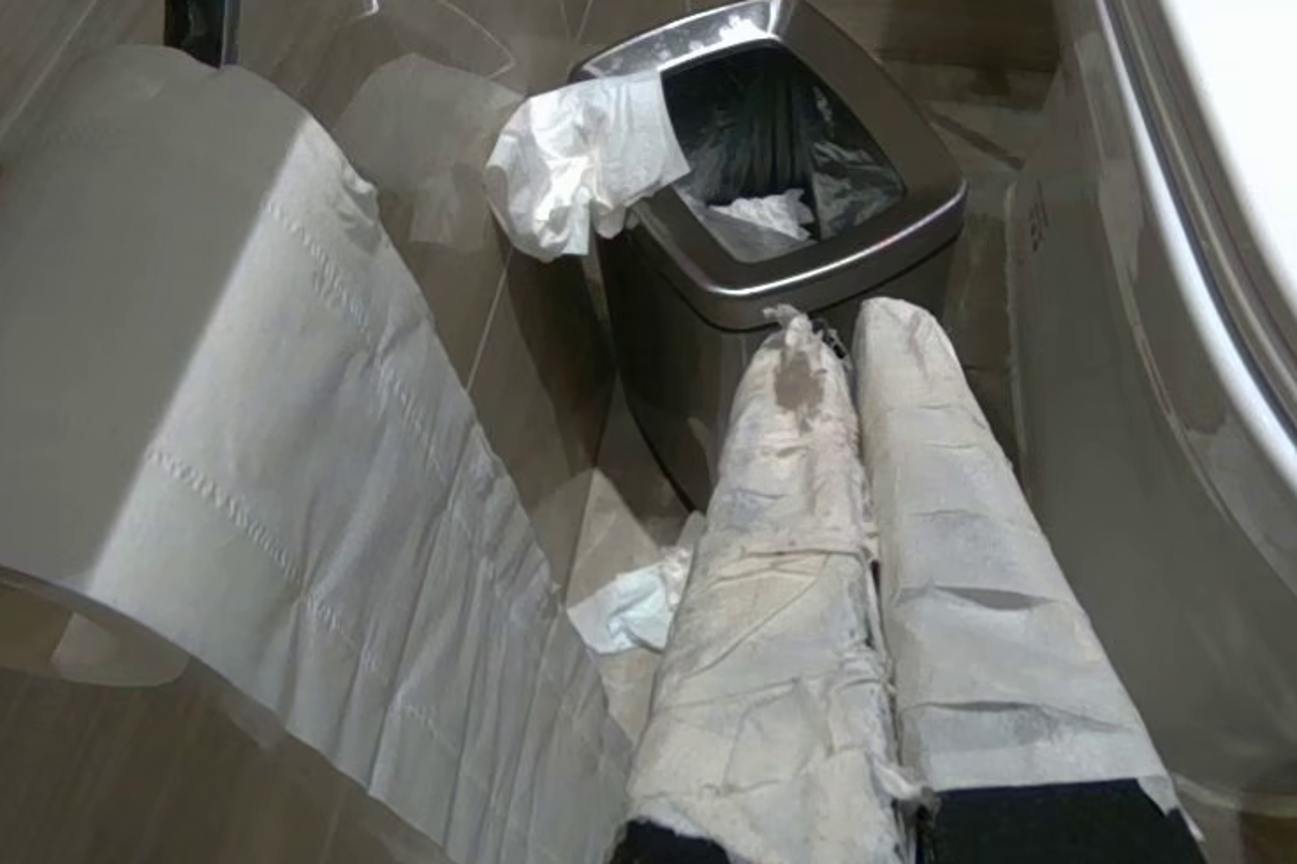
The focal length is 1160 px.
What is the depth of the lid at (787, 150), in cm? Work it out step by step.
True size ≈ 18.4 cm
Edges: (634, 208), (911, 104)
Size in pixels = sqrt((911 - 634)^2 + (208 - 104)^2) = 296 px
Distance = focal length * true size / size in pixels = 1160 * 18.4 / 296 = 72.1 cm
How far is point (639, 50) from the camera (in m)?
0.727
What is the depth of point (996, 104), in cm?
113.6
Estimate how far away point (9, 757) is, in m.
0.298
